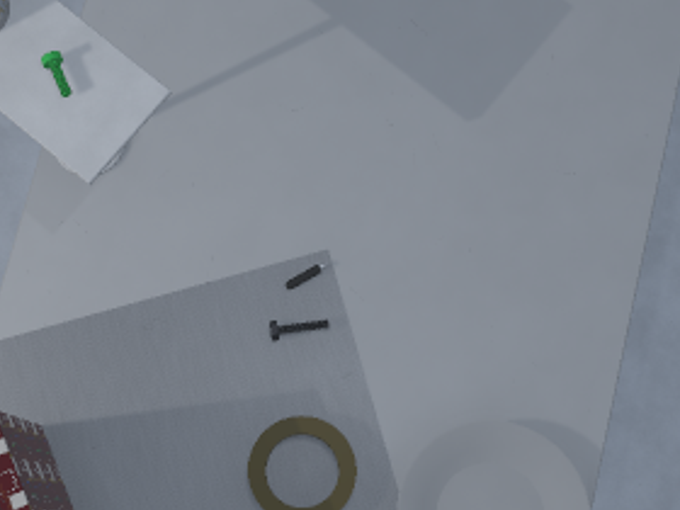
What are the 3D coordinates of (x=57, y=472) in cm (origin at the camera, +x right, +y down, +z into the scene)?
(-29.5, 22.7, 126.5)

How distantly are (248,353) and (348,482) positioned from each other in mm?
174

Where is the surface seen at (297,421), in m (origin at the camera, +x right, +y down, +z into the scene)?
(-0.044, 0.173, 1.274)

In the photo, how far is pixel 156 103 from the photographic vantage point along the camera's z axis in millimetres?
1124

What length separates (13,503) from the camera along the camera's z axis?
3.520 ft

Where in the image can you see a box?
(15, 506)

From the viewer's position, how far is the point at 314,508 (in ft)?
4.120

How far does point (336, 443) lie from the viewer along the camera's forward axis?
127.0 cm

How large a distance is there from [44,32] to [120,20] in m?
0.259

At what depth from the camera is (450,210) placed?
4.428 ft

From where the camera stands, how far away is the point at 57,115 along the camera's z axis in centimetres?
112.0

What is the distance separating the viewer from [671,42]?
4.577 feet

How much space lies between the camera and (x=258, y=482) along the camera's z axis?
49.60 inches
